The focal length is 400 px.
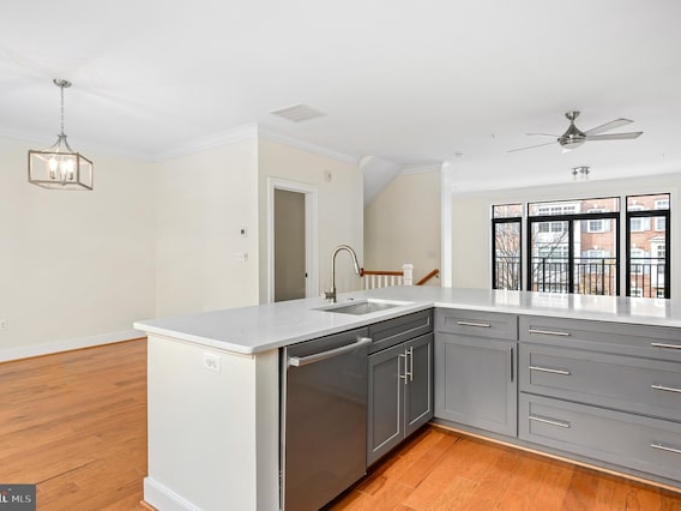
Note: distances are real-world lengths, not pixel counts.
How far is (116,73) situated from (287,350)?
9.12 ft

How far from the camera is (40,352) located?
15.5 ft

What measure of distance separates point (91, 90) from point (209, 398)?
3.09 metres

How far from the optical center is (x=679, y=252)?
7453 mm

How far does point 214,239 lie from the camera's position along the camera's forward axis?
5.04m

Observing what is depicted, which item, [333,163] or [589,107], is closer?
[589,107]

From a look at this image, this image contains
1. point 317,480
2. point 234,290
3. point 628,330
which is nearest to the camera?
point 317,480

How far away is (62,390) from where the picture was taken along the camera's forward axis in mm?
3563

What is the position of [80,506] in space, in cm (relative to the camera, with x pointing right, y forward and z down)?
(-125, 193, 121)

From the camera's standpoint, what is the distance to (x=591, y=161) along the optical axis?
6.46 meters

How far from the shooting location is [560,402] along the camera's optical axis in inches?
92.8

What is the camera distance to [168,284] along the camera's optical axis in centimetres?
569

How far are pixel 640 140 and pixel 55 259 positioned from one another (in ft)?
24.6

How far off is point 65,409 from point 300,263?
3059 mm

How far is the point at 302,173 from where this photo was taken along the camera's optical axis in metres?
5.18

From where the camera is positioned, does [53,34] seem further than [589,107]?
No

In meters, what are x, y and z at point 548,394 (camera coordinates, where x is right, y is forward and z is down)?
(1.22, 2.39, 0.82)

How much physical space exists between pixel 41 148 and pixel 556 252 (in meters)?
9.27

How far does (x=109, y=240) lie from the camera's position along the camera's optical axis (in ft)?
17.5

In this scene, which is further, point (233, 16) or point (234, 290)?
point (234, 290)

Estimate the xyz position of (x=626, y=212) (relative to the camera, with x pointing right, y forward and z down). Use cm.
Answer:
(563, 800, -84)

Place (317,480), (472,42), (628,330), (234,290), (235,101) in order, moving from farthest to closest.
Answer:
1. (234,290)
2. (235,101)
3. (472,42)
4. (628,330)
5. (317,480)

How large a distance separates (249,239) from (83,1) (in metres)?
2.74
